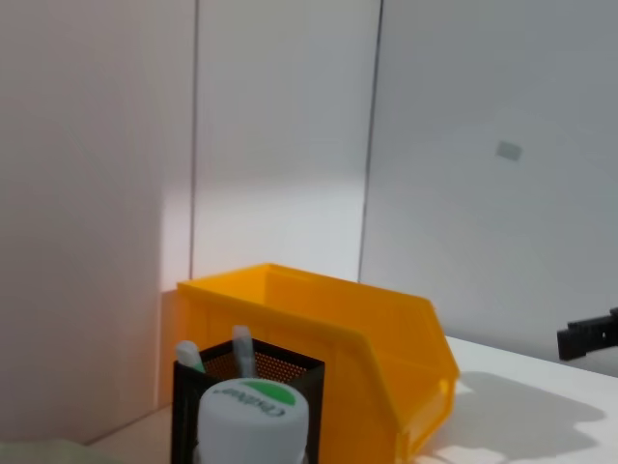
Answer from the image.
Q: Length of the straight line joining the point at (500, 416) and the point at (138, 102)? Answer in inches. Answer in a sentence.
A: The 3D distance between the point at (500, 416) and the point at (138, 102) comes to 17.9 in.
Q: How far off is the point at (329, 390) from the point at (256, 415)? Answer in inches. Reply in plain English.
A: Straight-line distance, the point at (256, 415) to the point at (329, 390): 11.8 in.
Q: the depth at the point at (610, 81)? Answer in inches. Answer in a sentence.
A: From the lens, the point at (610, 81) is about 28.7 in away.
Q: How much more depth does the point at (461, 73) have than the point at (256, 415)? Answer in inches. Answer in a sentence.
A: The additional distance from the camera to the point at (461, 73), beyond the point at (256, 415), is 25.4 in.
Q: Estimate depth: the point at (138, 102). Answer in inches. Answer in a sentence.
A: The point at (138, 102) lies at roughly 18.4 in from the camera.
Q: Which lies at a shorter distance from the camera: the point at (329, 390) or the point at (500, 416)? Answer in a sentence.
A: Measured from the camera, the closer of the point at (329, 390) and the point at (500, 416) is the point at (329, 390).
Q: Tell me how far into the scene the point at (407, 50) sits, measured from the camera. Answer in inches. Answer in a sentence.
A: In this image, the depth of the point at (407, 50) is roughly 33.0 in.
